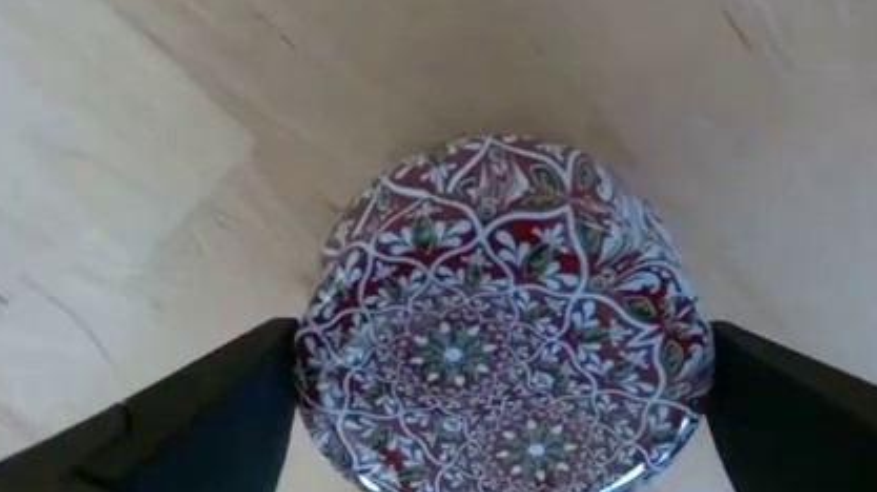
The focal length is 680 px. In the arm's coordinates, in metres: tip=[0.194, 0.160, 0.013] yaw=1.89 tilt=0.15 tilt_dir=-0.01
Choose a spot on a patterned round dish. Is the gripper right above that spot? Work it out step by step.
Patterned round dish: pixel (503, 333)
Where the gripper would land: (508, 349)
Offset right in the image ≈ -0.001 m
Offset up in the image ≈ 0.012 m
Image right, in the arm's axes = (cos(yaw), sin(yaw)) = (cos(1.89), sin(1.89)) = (-0.314, 0.949)
Image up, in the arm's axes = (-sin(yaw), cos(yaw)) = (-0.949, -0.314)
Move = offset right × image right + offset up × image up = -0.001 × (-0.314, 0.949) + 0.012 × (-0.949, -0.314) = (-0.011, -0.005) m
New position = tip + move = (0.194, 0.160) + (-0.011, -0.005) = (0.183, 0.155) m
Distance to move = √((-0.011)² + (-0.005)²) = 0.012 m
Lined up (within 0.02 m)? 0.012 < 0.02, so yes
